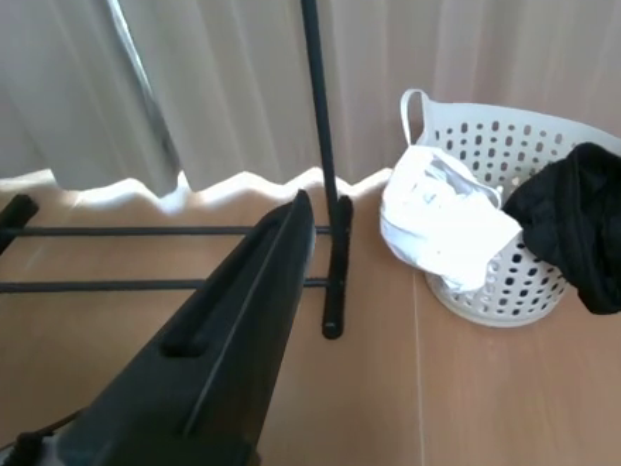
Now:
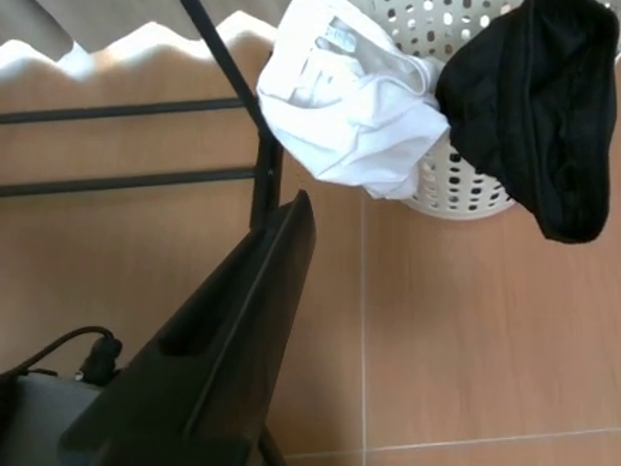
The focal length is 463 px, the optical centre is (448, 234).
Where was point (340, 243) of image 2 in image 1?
[397, 343]
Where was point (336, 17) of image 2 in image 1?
[437, 159]
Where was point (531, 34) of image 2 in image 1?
[577, 173]
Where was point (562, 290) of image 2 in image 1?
[589, 387]
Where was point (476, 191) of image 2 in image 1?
[523, 293]
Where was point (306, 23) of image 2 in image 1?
[417, 160]
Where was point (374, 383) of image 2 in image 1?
[433, 464]
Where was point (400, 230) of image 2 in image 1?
[448, 335]
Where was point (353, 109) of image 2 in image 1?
[454, 213]
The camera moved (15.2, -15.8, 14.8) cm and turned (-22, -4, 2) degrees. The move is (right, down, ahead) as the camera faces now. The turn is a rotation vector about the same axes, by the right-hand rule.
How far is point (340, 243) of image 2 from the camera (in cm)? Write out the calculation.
In image 1: (397, 343)
Lens distortion: small
Corrected for the turn = (397, 343) rotated by (22, 4, -2) degrees = (431, 164)
Disparity in x = 431 - 340 = 91 px
Pixels from centre = 431 - 448 = -17 px
Depth = (focal length * move right - pixels from centre * move ahead) / disparity = (463 * 15.2 - (-17) * 14.8) / 91 = (7037.6 - (-251.6)) / 91 = 7289.2 / 91 = 80.1 cm
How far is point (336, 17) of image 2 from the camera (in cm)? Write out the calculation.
In image 1: (437, 159)
Lens distortion: small
Corrected for the turn = (437, 159) rotated by (22, 4, -2) degrees = (464, -47)
Disparity in x = 464 - 336 = 128 px
Pixels from centre = 464 - 448 = 16 px
Depth = (focal length * move right - pixels from centre * move ahead) / disparity = (463 * 15.2 - 16 * 14.8) / 128 = (7037.6 - 236.8) / 128 = 6800.8 / 128 = 53.1 cm
